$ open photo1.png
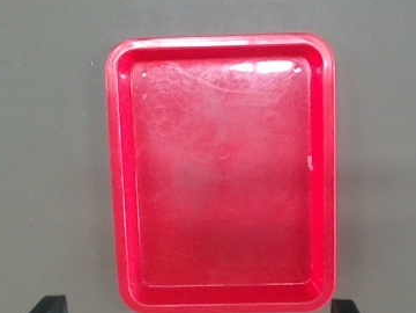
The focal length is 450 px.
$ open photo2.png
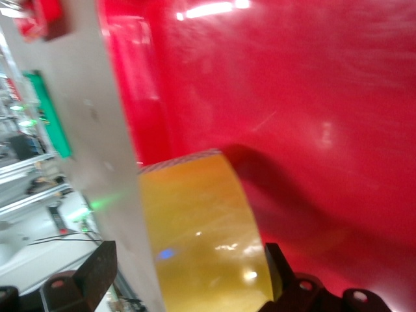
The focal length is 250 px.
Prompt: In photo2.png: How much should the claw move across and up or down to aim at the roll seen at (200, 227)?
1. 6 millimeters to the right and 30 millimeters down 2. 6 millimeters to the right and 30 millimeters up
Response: 2.

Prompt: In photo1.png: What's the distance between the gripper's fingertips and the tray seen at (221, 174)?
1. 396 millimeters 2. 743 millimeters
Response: 1.

